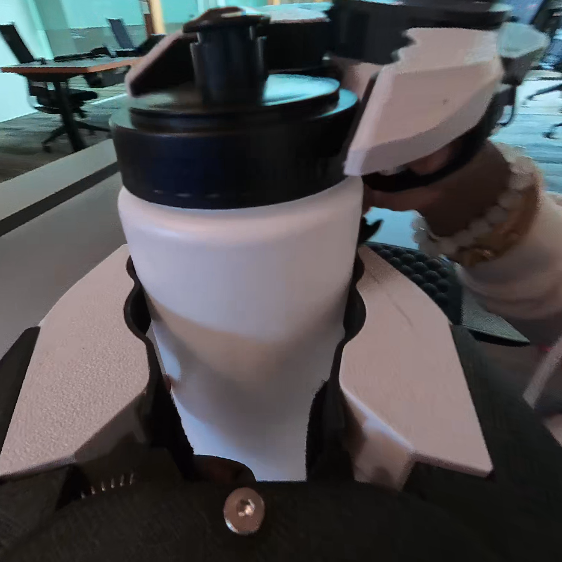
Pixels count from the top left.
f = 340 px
<question>Measure how far the point at 13,33 and the black screw lid seen at 233,151 are from each other. Roughly is fine. Say it as you would aloud.</question>
<answer>One hundred forty-six inches.</answer>
<question>From the point at 83,179, how far is the white bottle seen at 237,263? Roughly is fine. Say it as you would aloud.</question>
<answer>Twenty-six inches.</answer>
<question>Estimate depth: the white bottle seen at 237,263. Roughly is fine. Say it as you would aloud.</question>
<answer>Three inches.</answer>
